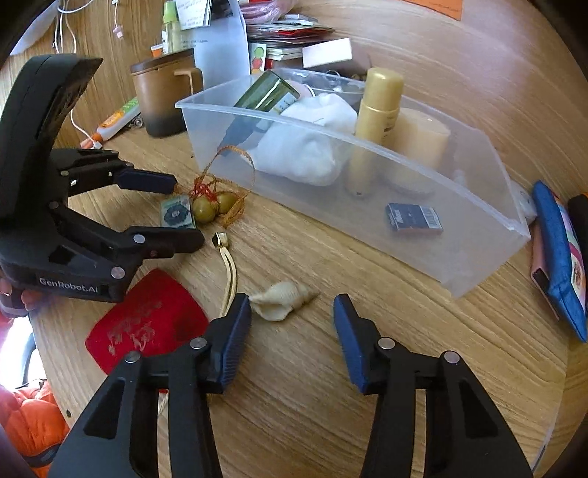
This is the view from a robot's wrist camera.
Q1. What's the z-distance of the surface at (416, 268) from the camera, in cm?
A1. 14.2

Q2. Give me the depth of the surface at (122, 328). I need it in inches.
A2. 3.7

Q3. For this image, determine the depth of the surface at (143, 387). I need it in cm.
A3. 5.1

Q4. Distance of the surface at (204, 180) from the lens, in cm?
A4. 19.2

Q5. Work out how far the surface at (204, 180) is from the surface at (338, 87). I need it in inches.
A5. 7.1

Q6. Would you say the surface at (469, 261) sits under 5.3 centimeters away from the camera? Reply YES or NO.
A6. NO

